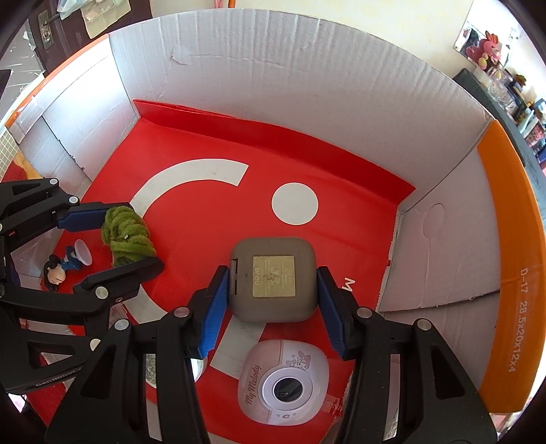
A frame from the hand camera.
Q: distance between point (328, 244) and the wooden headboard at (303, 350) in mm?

not in this picture

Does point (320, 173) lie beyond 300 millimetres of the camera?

no

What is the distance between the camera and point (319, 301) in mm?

around 102 millimetres

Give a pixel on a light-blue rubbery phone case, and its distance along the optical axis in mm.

no light-blue rubbery phone case in view

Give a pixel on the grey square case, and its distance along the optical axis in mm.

(273, 277), 106 millimetres

